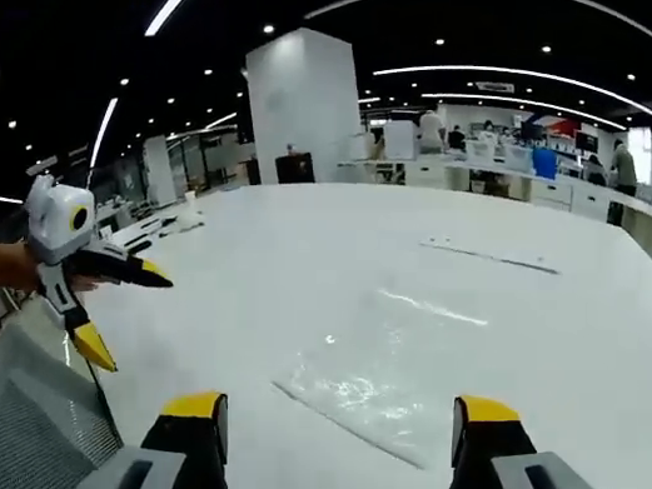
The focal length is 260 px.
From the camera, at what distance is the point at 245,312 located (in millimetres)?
364

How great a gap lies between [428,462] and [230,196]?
57.51 inches

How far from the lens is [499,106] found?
4.521 meters

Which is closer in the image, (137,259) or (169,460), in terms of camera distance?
(169,460)

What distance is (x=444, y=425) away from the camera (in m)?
0.167

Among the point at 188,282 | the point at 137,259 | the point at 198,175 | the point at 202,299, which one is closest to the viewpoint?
the point at 137,259

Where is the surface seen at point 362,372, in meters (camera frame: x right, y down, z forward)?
(0.036, 0.128, 0.242)

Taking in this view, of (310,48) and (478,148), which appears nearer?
(478,148)

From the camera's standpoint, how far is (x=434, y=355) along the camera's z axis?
24.6 centimetres

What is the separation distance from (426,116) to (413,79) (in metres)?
2.004

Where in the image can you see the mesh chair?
(31, 424)

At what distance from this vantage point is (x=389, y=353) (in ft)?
0.857

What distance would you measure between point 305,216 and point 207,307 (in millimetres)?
470

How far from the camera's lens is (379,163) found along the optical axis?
237.6cm

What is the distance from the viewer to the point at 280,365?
26.1cm

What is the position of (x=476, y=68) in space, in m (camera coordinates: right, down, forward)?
(2.591, -3.253, 3.368)

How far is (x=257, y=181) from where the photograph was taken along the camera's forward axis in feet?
10.906

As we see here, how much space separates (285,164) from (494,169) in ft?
6.530
